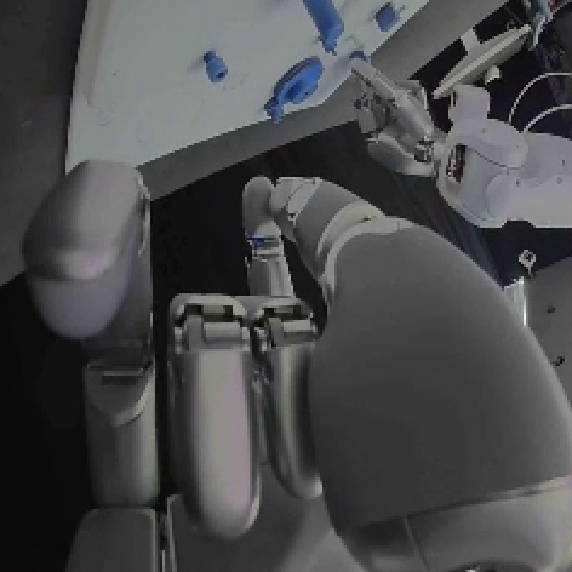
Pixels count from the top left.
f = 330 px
Is point (548,294) less than 1 m from the camera? (Y/N)
N

Guess how far point (498,52) is from the lens. I need it in m.
1.195 m

Which one is closer to the lens, point (355,32) or point (192,18), in this image?
Point (192,18)

Distance from camera: which is greater, point (539,313) or point (306,100)?
Point (539,313)

If I'm looking through this camera, how far away is point (277,25), in m?
0.201 m

Measure how far point (548,294) and point (539,313) are from each other. I need it in m.
0.187 m

How far is point (306,100) away from point (277,25), in m?
0.228 m

